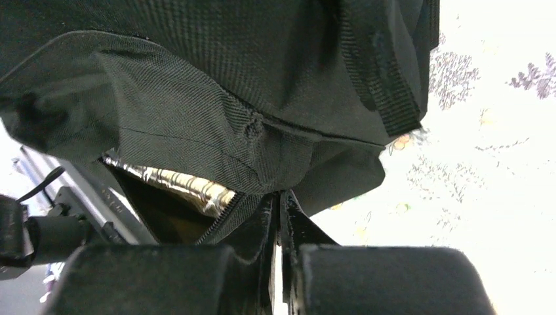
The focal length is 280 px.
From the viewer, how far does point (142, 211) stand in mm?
173

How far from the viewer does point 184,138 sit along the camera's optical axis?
0.131 meters

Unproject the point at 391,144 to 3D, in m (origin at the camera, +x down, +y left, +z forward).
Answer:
(-0.014, -0.095, 0.241)

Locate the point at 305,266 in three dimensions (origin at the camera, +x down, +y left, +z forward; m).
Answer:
(0.012, -0.003, 0.032)

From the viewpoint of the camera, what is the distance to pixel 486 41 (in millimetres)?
222

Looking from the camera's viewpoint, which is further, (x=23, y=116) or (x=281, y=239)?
(x=23, y=116)

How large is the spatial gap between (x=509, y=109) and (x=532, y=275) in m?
0.116

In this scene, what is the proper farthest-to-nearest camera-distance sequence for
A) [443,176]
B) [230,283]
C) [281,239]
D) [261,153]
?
[443,176] > [261,153] > [281,239] > [230,283]

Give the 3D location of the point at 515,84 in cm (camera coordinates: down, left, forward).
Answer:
(-5.6, -17.4, 20.8)

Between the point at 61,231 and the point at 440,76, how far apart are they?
0.476 m

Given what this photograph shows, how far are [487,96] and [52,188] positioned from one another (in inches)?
24.58

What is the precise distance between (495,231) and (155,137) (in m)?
0.230

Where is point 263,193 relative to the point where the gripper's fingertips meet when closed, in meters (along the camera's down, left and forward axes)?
(-0.004, 0.007, -0.024)

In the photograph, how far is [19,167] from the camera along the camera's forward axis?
21.77 inches

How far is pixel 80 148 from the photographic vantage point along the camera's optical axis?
0.626ft

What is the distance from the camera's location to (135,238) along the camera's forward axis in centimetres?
37.8

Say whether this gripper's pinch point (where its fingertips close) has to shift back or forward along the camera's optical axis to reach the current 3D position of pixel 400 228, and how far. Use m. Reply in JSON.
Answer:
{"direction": "forward", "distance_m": 0.077}

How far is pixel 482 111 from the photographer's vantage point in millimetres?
215

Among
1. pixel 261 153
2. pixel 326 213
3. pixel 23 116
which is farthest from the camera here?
pixel 326 213

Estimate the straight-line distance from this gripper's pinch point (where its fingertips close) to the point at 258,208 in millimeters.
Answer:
37

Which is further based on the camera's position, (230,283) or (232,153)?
(232,153)

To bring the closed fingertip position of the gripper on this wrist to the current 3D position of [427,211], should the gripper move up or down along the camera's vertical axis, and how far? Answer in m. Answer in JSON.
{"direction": "down", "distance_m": 0.021}

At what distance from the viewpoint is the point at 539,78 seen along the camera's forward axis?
0.203 m

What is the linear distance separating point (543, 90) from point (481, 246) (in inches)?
4.72

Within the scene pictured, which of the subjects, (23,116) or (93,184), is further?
(93,184)

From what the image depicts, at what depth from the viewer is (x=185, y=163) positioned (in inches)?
5.41
